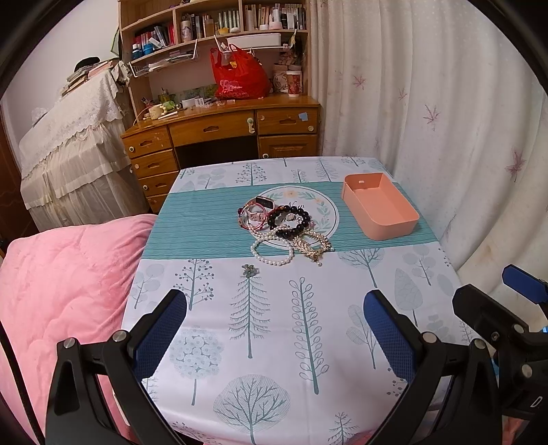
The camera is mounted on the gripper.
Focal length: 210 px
Compare the depth of pixel (147, 130) and pixel (328, 159); which is closer to the camera?
Answer:
pixel (328, 159)
Which would the camera see as farther away: pixel (322, 388) or pixel (420, 215)?
Answer:
pixel (420, 215)
Could you estimate how far pixel (393, 167) is from the camera?
Answer:
0.62 m
